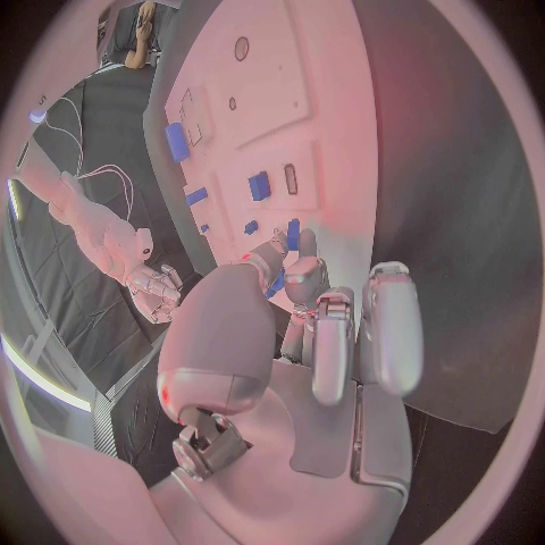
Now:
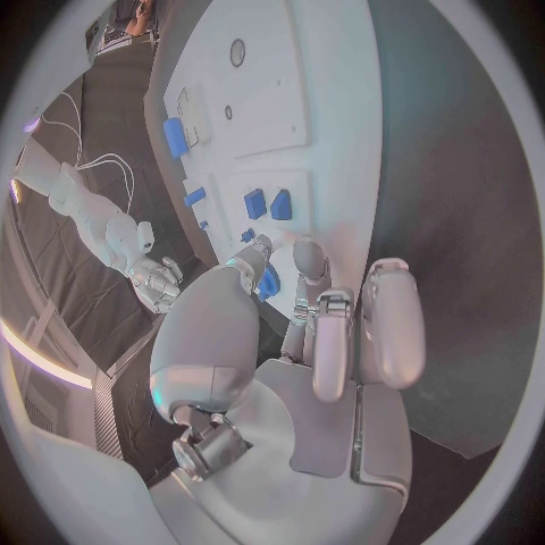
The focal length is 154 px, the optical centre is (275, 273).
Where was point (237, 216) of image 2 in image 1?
[240, 208]
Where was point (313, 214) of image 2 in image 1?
[319, 184]
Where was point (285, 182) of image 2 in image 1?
[289, 157]
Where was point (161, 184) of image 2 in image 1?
[160, 202]
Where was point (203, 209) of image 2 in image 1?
[204, 210]
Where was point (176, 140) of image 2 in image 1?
[178, 143]
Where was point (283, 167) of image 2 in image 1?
[287, 144]
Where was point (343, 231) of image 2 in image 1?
[350, 194]
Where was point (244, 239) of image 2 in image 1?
[247, 230]
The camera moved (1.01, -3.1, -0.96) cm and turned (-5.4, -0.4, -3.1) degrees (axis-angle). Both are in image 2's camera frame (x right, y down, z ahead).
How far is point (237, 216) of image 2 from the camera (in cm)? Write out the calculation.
Match in image 1: (240, 208)
Lens distortion: too large to triangulate
Depth ≈ 21.9 cm
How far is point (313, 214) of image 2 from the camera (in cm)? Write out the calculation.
Match in image 1: (319, 184)
Lens distortion: too large to triangulate
Depth ≈ 12.7 cm
